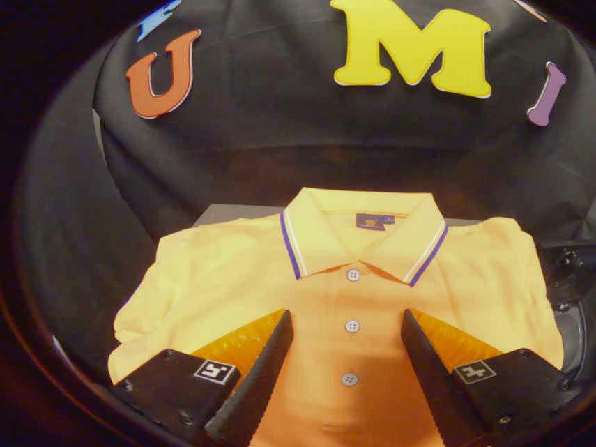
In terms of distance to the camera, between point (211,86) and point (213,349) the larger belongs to point (211,86).
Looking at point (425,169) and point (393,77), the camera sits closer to point (393,77).
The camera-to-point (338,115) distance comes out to 17 inches.
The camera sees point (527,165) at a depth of 14 inches.
